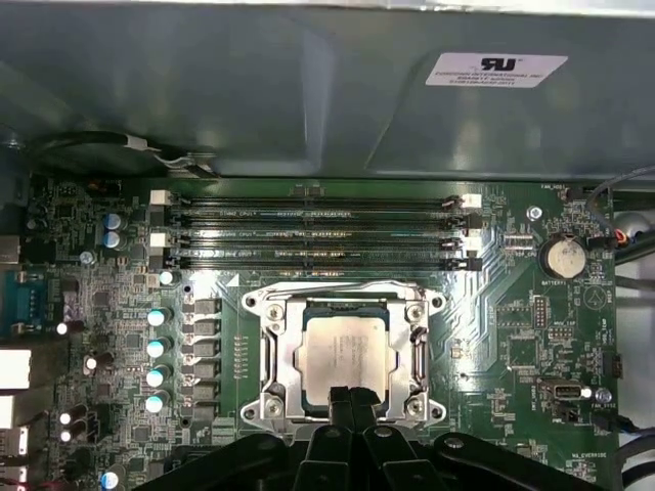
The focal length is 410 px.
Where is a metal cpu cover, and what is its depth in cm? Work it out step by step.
Position in the image: (331, 335)
Endpoints: (261, 357), (427, 354)
Span in pixels = sqrt((427 - 261)^2 + (357 - 354)^2) = 166 px
Real span ≈ 8.2 cm
Depth = focal length * real span / span in pixels = 410 * 8.2 / 166 = 20.3 cm
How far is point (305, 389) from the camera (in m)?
0.20
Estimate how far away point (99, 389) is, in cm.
19.9
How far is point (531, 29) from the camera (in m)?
0.08
